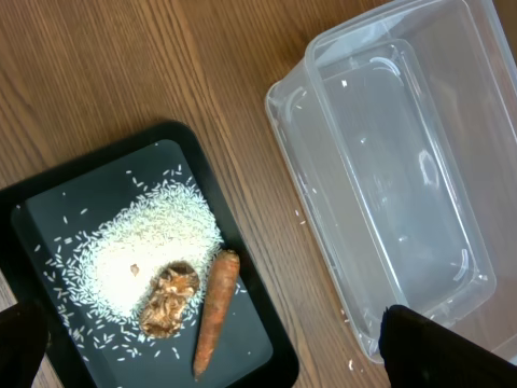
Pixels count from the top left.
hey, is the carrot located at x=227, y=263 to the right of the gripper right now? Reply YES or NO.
YES

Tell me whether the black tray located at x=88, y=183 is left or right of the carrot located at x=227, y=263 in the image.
left

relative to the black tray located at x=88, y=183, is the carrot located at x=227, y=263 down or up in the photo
down

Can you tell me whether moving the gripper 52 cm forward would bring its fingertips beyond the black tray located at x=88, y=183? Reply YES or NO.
YES

